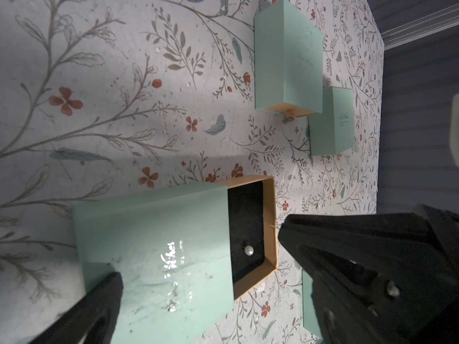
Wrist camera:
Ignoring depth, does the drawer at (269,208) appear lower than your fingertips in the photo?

No.

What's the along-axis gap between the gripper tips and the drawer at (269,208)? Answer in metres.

Approximately 0.082 m.

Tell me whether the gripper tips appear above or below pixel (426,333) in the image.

Above.

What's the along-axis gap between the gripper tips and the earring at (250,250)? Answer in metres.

Approximately 0.062 m.

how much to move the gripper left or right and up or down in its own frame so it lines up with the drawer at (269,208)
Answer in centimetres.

5.0 cm right, 2.0 cm down.

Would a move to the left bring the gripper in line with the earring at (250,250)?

No.

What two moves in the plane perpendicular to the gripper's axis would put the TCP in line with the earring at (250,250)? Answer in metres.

0.031 m right, 0.049 m down.

